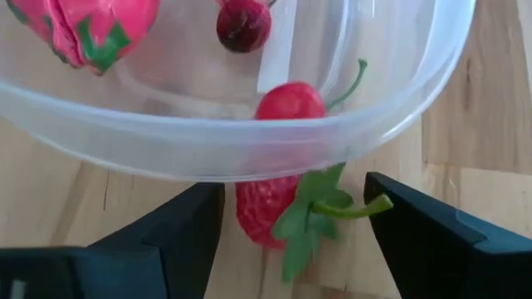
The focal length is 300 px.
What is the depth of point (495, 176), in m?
0.120
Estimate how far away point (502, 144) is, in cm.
12.5
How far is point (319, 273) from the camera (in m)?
0.110
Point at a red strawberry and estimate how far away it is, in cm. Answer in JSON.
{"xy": [264, 215], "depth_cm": 9.0}
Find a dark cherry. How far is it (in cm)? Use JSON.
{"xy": [242, 23], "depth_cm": 11.9}
